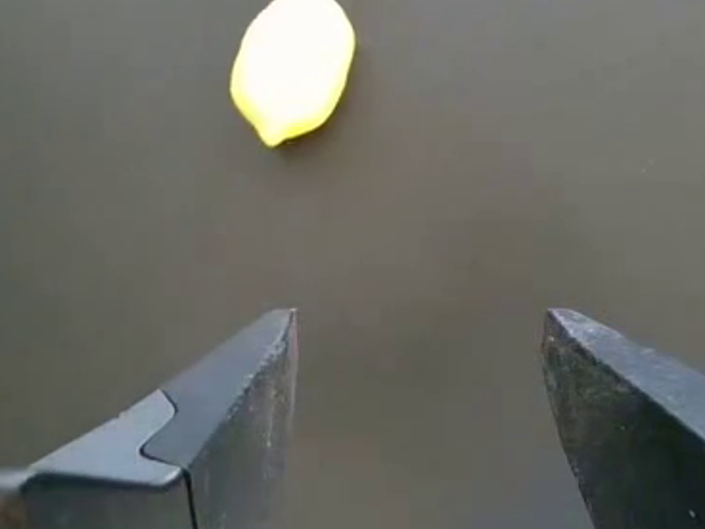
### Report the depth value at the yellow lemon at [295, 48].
10.7in.

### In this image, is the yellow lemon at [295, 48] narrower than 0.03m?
No.

